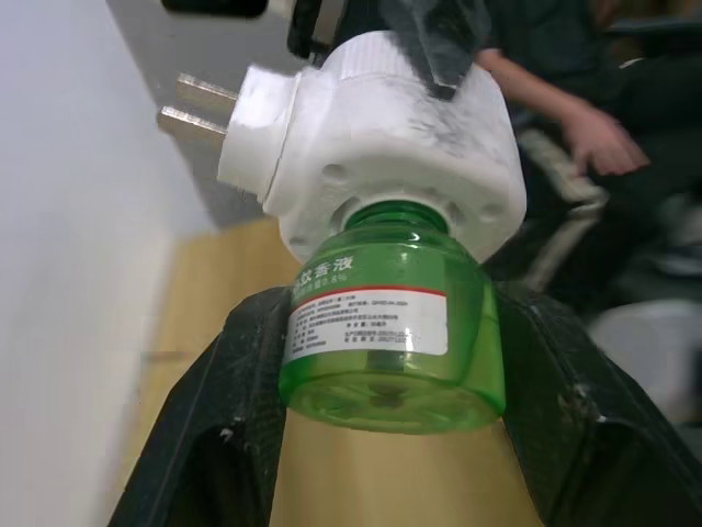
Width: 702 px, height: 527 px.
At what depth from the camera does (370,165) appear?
0.08m

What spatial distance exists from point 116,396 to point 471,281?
387 millimetres

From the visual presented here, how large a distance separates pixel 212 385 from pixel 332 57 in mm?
76

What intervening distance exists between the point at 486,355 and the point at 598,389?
16 mm

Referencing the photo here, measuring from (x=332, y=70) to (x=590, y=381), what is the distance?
0.252ft

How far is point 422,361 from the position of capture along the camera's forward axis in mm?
64

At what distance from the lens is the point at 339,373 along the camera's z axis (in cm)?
6.4

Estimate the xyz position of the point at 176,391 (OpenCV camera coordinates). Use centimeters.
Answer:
(-2.6, 1.9, 6.4)

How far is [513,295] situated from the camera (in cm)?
7.7

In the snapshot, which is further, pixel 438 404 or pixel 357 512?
pixel 357 512

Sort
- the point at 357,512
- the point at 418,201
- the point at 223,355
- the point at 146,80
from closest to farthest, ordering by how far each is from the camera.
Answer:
the point at 223,355, the point at 418,201, the point at 357,512, the point at 146,80

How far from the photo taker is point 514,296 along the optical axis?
7.7 cm

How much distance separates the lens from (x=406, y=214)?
0.09 meters

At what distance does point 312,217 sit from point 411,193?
2.3 centimetres

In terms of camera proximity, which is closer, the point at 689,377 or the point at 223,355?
the point at 223,355

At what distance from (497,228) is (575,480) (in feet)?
0.17

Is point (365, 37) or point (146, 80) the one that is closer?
point (365, 37)

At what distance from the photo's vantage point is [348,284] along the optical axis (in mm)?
71

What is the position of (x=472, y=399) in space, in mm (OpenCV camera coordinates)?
(19, 22, 67)

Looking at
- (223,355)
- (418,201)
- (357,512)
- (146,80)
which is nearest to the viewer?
(223,355)

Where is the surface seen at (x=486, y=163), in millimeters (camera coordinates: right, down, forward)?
(27, -19, 83)

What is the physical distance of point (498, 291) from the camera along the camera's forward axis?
8.0 cm

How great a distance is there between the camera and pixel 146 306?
1.525ft
